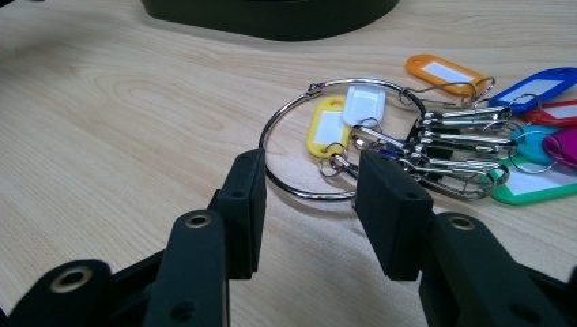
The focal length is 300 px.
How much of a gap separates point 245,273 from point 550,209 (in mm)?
124

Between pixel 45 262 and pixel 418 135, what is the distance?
19.4cm

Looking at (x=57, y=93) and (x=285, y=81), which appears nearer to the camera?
(x=285, y=81)

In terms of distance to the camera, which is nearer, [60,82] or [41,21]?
[60,82]

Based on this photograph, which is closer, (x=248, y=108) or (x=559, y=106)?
(x=559, y=106)

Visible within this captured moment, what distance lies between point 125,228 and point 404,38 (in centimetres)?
21.1

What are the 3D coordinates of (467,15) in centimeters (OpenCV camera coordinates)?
(12.8, -10.5, 20.9)

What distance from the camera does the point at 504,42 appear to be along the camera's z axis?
0.605ft

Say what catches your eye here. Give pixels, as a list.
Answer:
- big ring (298,188)

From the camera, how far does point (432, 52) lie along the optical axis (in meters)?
0.191

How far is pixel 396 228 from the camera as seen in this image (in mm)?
73

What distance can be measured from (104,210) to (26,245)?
43mm

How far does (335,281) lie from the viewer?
117 millimetres

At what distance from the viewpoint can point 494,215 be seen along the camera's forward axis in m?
0.121

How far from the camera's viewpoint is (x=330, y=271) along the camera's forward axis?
4.71 inches

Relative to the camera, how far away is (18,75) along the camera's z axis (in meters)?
0.287

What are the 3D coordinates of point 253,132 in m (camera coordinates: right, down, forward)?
(-0.020, -0.018, 0.177)

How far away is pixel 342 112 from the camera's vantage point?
0.168 meters
